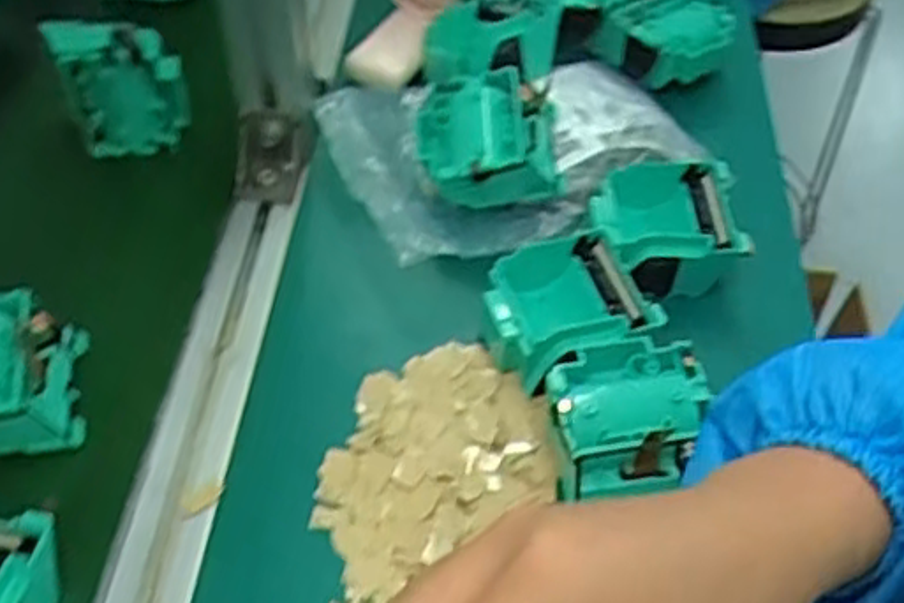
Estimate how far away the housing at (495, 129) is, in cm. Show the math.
Edge pixels: (416, 137), (552, 137)
True size: about 7.5 cm
Size in pixels = 552 - 416 = 136 px
Focal length: about 990 px
Distance from the camera = focal length * true size / size in pixels = 990 * 7.5 / 136 = 54.6 cm
